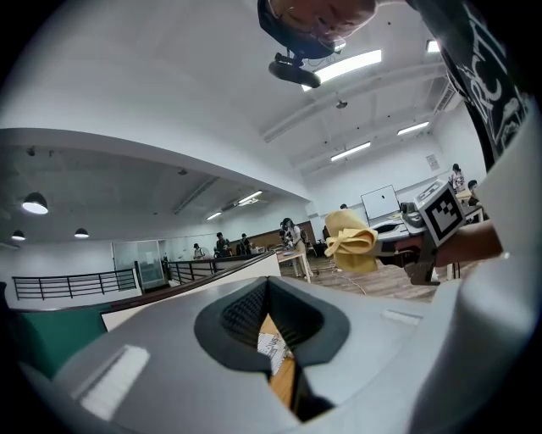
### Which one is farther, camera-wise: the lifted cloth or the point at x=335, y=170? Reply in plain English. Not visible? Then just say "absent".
That would be the point at x=335, y=170.

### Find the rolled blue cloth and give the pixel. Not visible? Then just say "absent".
absent

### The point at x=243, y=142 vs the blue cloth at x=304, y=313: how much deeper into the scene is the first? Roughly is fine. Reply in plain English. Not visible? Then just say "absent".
absent

